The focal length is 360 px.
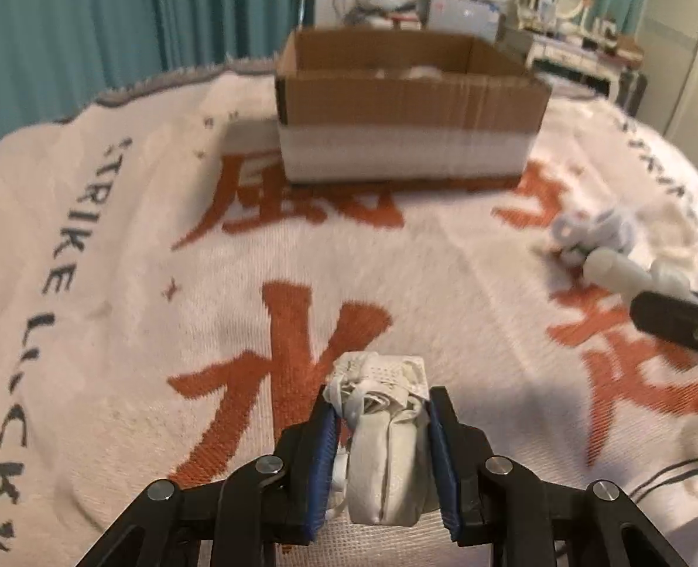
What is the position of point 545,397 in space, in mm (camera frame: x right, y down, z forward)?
(108, 62, 171)

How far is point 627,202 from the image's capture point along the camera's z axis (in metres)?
0.32

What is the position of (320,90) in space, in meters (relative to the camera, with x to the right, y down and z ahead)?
(-0.022, -0.132, 0.221)

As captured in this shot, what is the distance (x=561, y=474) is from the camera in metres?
0.14

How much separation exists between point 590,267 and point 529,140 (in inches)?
7.37

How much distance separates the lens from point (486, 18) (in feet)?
4.58

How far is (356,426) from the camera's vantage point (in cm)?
9.8

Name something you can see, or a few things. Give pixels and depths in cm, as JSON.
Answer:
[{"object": "bedspread", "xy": [92, 276], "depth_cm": 25.2}, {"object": "open cardboard box", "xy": [408, 100], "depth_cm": 23.0}]

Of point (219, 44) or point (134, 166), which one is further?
point (219, 44)

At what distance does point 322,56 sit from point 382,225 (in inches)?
9.32

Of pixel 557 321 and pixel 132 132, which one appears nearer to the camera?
pixel 557 321

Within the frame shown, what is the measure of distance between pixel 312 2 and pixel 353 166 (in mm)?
2016

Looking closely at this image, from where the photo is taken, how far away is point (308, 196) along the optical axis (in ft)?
0.99

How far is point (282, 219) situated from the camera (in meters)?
0.28

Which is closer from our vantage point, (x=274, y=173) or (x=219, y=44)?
(x=274, y=173)

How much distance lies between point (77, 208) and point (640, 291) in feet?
1.54

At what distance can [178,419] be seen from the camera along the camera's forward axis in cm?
17.8

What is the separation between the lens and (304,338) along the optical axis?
0.700 ft
